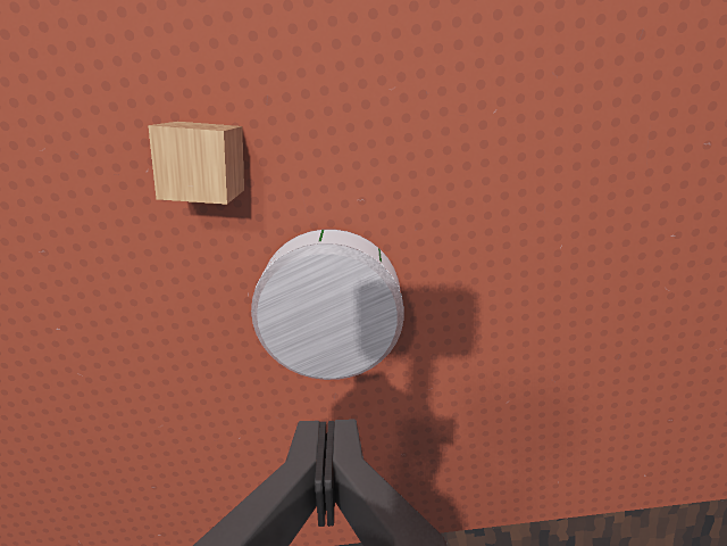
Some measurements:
Estimate how far from the lens point (115, 88) is. Use metres. Digits only. 0.225
Guess how far point (541, 383) is from the lens. Use metres. Digits only. 0.298
Find the distance between point (170, 60) and the cube near (197, 162). Use metres. Digits only. 0.060
The cube near (197, 162): less than 0.1 m from camera? No
